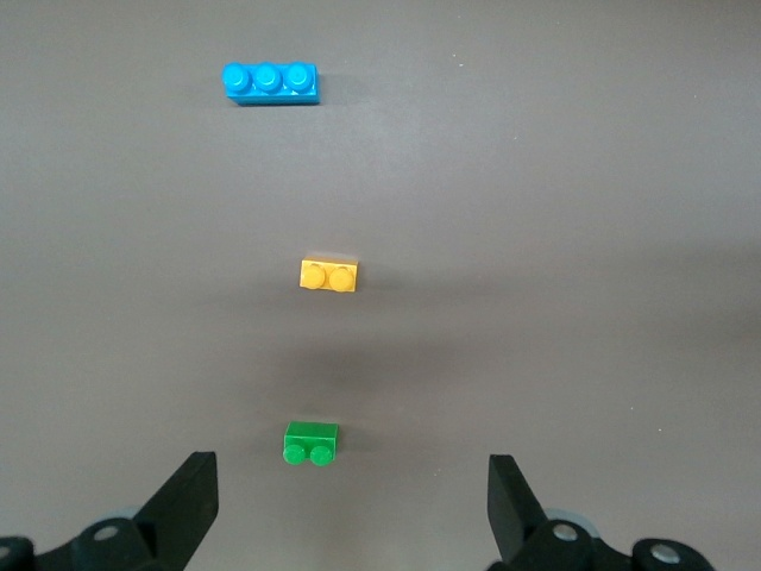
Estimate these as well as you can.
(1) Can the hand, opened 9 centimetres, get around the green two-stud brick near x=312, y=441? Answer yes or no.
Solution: Yes
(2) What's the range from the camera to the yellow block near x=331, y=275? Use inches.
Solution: 20.4 inches
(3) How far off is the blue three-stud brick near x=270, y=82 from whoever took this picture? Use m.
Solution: 0.468 metres
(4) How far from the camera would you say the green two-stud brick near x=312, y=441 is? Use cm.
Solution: 56.2 centimetres
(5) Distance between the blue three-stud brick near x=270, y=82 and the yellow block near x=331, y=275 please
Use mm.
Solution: 209 millimetres
